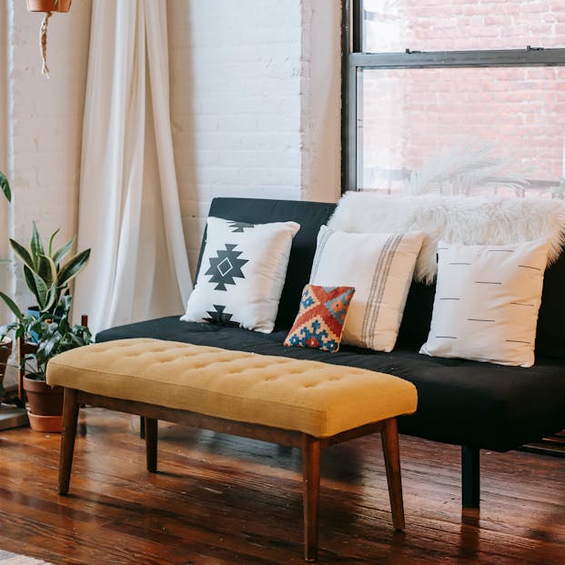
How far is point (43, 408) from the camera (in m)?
4.566
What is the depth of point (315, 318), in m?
4.137
